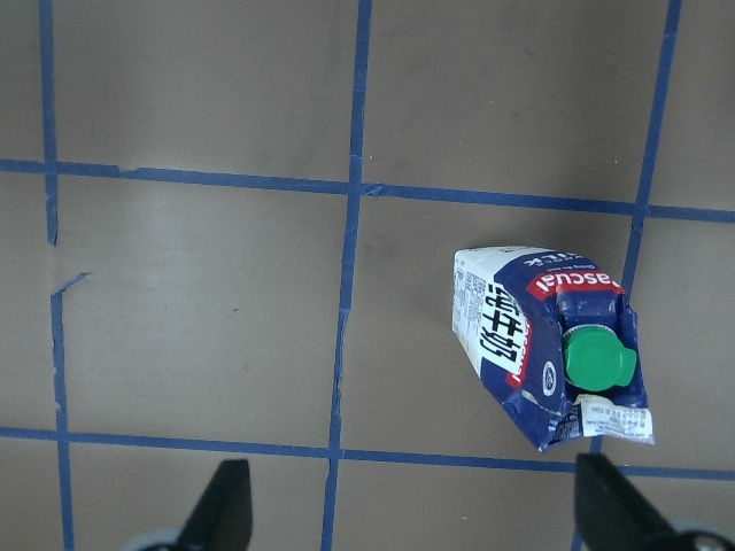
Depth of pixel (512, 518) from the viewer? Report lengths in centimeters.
49.9 cm
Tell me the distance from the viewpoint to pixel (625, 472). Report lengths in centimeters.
49.0 cm
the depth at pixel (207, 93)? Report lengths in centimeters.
41.3 cm
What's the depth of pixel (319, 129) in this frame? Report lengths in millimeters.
420 mm
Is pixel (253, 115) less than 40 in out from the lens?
yes
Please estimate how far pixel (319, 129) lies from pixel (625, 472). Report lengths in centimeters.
41.3 cm
